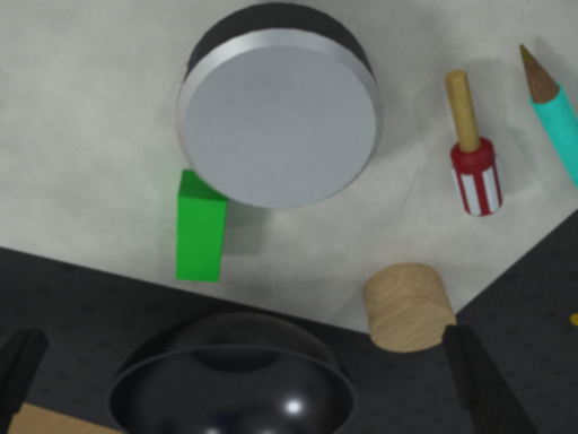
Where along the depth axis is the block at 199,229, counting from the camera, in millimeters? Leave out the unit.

245

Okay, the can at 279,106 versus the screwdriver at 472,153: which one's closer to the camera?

can

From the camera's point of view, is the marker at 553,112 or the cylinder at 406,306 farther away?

cylinder

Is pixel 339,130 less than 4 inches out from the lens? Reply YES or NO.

NO

